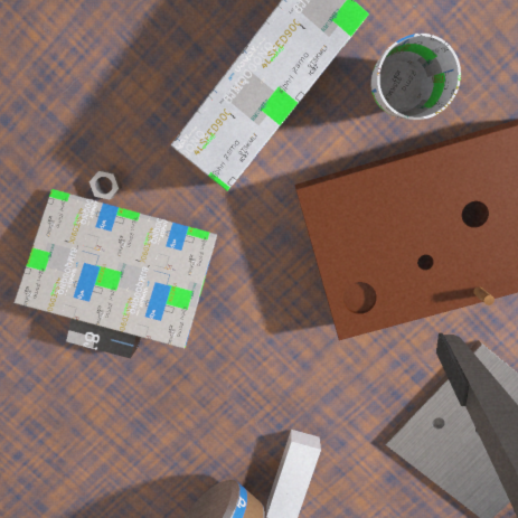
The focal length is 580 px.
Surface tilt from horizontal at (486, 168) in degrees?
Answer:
0 degrees
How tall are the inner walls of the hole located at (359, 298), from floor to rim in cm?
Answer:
0.6 cm
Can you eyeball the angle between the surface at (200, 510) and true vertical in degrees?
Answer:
0 degrees
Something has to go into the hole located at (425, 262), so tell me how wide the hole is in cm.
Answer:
1.1 cm
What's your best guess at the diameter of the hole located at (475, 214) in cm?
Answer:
1.9 cm
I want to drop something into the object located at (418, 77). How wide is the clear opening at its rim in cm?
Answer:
4.7 cm
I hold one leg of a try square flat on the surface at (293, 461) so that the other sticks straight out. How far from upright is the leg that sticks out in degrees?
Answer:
0 degrees
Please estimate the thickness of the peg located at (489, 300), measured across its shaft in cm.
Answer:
0.7 cm
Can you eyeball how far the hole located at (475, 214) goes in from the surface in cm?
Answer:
2.9 cm
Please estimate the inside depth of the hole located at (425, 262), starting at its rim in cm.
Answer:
1.9 cm
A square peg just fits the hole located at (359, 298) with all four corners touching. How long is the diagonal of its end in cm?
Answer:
2.4 cm
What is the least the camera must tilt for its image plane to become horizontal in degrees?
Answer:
13 degrees
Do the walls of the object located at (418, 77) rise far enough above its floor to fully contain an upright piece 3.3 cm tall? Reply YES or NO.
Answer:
YES
